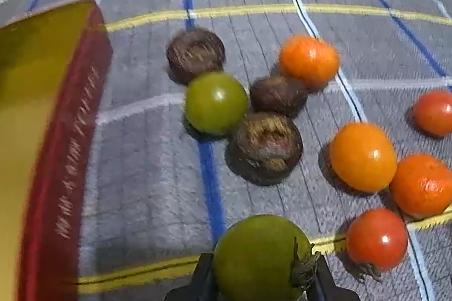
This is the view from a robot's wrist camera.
Q1. If I put my fingers on the right side of the green tomato at pixel <260, 263>, from the camera's view, are they between the green tomato at pixel <260, 263> and the red tomato at pixel <377, 239>?
A: yes
B: no
A1. A: yes

Q2. Shifting the red tomato at pixel <377, 239> which way, right or left in the camera view, would widen the horizontal gap between it and the green tomato at pixel <260, 263>?
A: left
B: right
A2. B: right

